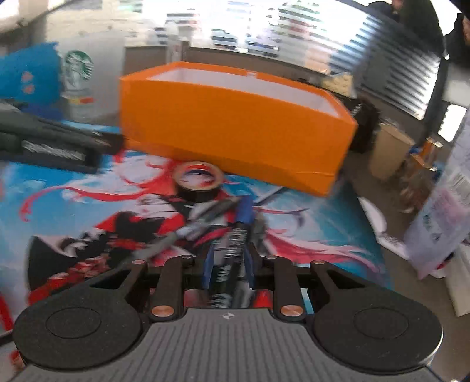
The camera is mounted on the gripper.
real distance the orange box at (271,129) to the tape roll at (206,190) (centimeters): 9.6
the tape roll width across (centimeters): 5.2
sensor-to-tape roll distance (centimeters): 22.4
